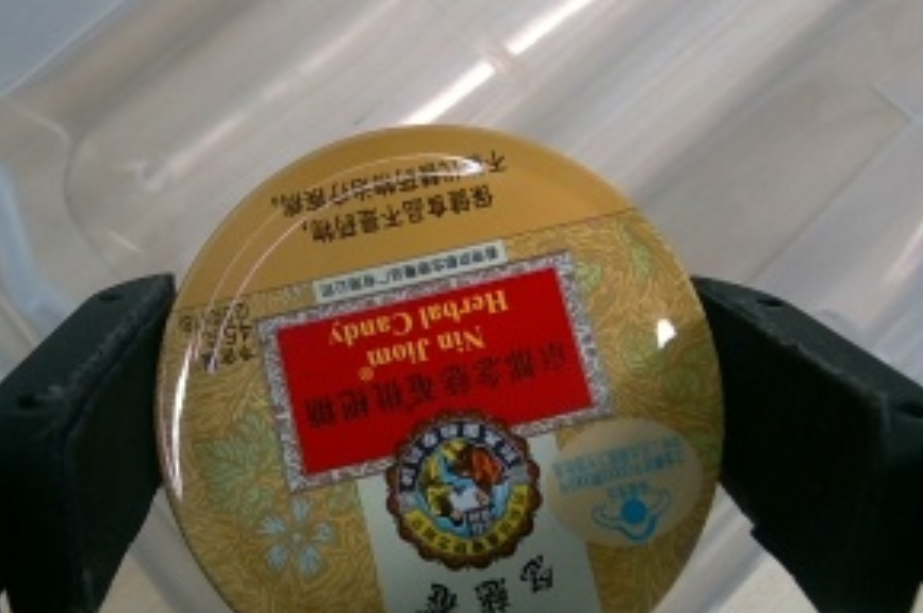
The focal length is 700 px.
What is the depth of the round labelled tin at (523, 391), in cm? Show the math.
Real span ≈ 6.6 cm
Edge pixels: (161, 391), (720, 391)
Span in the image = 720 − 161 = 559 px
Depth = focal length × real span ÷ span in the image = 700 × 6.6 ÷ 559 = 8.3 cm
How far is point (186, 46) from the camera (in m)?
0.228
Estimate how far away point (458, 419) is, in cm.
8.0
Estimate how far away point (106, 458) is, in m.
0.074
